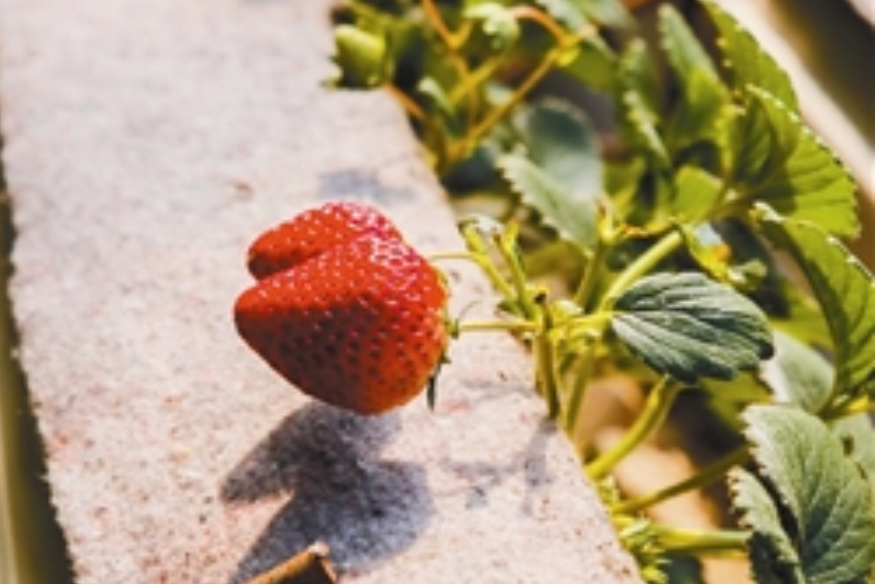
**Question:** Looking at the picture, what's the actual width of the ripe red strawberry located at (x=348, y=312)?
(A) 19.3 cm
(B) 42.1 cm
(C) 4.1 cm
(D) 8.9 cm
**Answer:** C

**Question:** Give an estimate of the distance between the green foliage located at (x=691, y=326) and the ripe red strawberry located at (x=348, y=312).
(A) 7.5 cm
(B) 4.0 cm
(C) 14.1 cm
**Answer:** A

**Question:** What depth does the camera see the ripe red strawberry located at (x=348, y=312) at?
(A) 63.5 cm
(B) 261.3 cm
(C) 101.8 cm
(D) 163.1 cm
**Answer:** A

**Question:** If I'm looking through this camera, how far away is the green foliage located at (x=691, y=326)?
(A) 35.2 cm
(B) 62.6 cm
**Answer:** B

